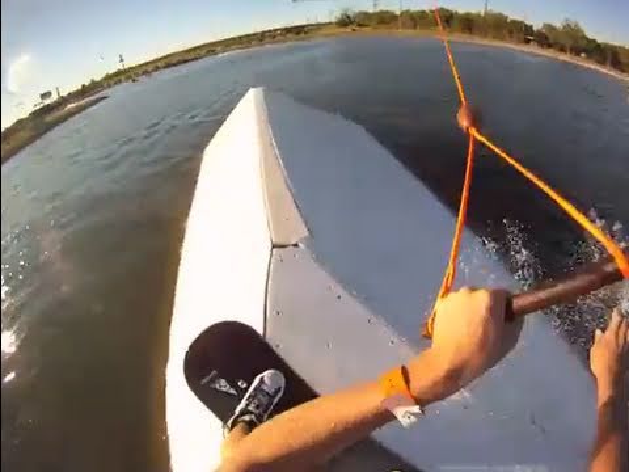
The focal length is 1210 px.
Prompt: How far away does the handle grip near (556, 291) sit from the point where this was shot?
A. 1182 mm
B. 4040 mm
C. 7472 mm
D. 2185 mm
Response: D

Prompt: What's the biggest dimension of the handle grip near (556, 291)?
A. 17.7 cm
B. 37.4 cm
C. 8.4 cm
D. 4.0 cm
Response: B

